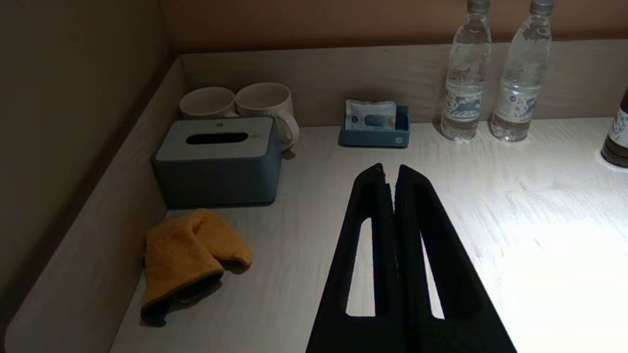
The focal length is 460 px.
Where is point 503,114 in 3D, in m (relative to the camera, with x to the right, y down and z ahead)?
(0.321, -0.104, 0.747)

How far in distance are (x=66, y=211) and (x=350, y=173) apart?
0.403m

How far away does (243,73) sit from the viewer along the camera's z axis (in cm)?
78.7

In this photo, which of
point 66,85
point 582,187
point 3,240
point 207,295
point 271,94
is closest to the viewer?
point 3,240

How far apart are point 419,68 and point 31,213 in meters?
0.591

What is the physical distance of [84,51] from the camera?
0.530m

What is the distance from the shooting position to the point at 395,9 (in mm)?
723

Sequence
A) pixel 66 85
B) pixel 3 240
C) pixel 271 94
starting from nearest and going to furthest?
1. pixel 3 240
2. pixel 66 85
3. pixel 271 94

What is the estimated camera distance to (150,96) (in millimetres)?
669

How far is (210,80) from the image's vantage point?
79.7cm

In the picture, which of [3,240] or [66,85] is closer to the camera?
[3,240]

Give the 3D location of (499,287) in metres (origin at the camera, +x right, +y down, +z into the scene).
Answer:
(0.230, 0.137, 0.536)

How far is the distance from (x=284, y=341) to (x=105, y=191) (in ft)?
0.876

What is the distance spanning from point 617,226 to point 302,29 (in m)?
0.561

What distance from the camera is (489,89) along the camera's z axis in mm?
759

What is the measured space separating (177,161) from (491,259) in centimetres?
44.5

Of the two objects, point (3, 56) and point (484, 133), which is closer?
point (3, 56)

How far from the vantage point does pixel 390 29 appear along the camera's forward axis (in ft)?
2.445

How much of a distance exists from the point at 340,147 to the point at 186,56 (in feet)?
0.974

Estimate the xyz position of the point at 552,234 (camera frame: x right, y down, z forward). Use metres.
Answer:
(0.330, 0.080, 0.596)

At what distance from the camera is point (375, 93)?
2.624 feet

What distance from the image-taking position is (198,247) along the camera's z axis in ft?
1.848
